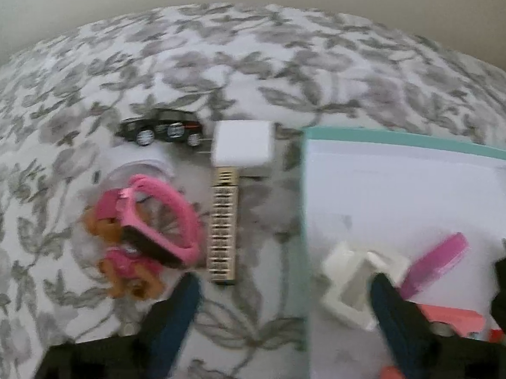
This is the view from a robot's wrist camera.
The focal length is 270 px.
Which of the white brush and the toy car is the camera farther from?
A: the toy car
B: the white brush
A
the white cube, width
A: 45 mm
B: 30 mm
A
Q: distance between the white brush at [352, 290] and the white cube at [243, 148]?
A: 120 mm
B: 245 mm
C: 1015 mm
D: 498 mm
A
How far from the camera would you say the gold strip is?
A: 166 mm
B: 107 mm
A
